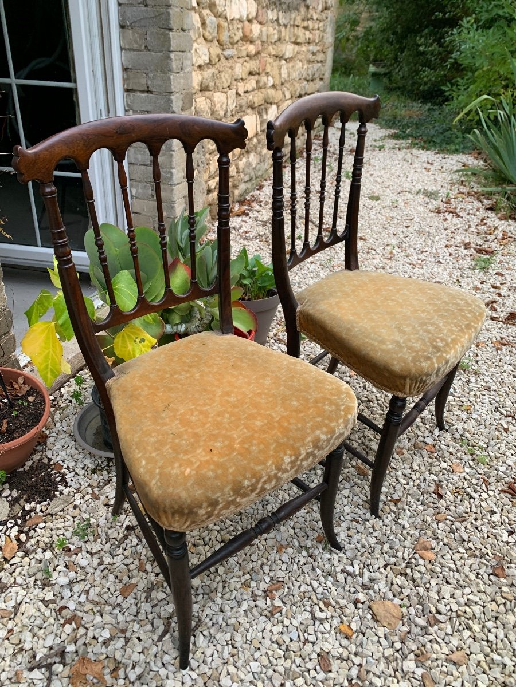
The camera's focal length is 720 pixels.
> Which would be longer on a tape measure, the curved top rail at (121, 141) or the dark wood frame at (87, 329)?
dark wood frame
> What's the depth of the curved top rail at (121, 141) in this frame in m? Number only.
1.27
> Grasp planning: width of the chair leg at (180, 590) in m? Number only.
0.03
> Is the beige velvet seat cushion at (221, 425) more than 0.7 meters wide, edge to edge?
no
